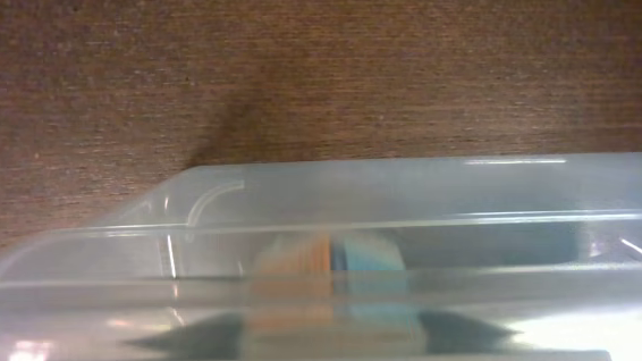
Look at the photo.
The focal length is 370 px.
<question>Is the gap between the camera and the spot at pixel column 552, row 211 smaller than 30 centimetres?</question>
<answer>Yes.</answer>
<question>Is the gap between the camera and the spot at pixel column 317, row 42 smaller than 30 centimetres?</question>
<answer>Yes.</answer>
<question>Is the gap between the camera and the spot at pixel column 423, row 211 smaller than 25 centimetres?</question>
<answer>Yes.</answer>
